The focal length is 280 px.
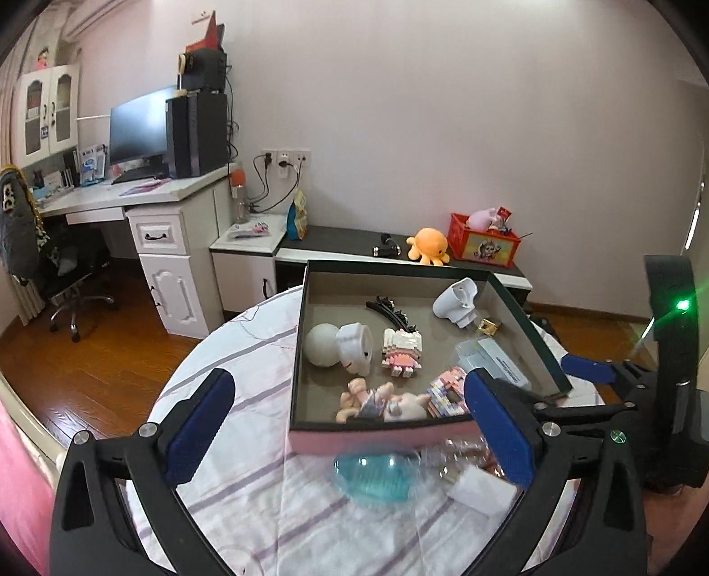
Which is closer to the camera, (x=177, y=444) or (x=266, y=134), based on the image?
(x=177, y=444)

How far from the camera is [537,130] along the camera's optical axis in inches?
40.83

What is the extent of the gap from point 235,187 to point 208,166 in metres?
0.191

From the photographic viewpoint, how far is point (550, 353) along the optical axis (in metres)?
0.252

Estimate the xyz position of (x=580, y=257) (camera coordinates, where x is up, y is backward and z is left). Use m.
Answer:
(0.208, -1.407, -1.527)

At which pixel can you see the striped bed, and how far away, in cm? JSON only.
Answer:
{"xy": [246, 444], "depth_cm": 20.1}

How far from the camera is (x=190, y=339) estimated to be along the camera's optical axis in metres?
1.167

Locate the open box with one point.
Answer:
[304,336]

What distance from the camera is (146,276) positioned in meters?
0.963

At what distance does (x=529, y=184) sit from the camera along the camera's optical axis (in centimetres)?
120.3

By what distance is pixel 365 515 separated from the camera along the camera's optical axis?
0.534 feet

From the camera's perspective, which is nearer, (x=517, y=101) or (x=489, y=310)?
(x=489, y=310)

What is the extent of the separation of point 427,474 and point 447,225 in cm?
133.7

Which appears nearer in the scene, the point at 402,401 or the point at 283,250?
the point at 402,401

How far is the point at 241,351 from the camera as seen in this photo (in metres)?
0.290

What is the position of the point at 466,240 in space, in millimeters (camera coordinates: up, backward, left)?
(215, -1187, -512)

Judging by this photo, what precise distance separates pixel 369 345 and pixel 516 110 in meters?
1.433

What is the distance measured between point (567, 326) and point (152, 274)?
247.9 centimetres

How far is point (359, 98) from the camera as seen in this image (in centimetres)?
104.4

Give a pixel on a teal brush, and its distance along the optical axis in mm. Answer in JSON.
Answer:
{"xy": [376, 480], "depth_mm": 187}
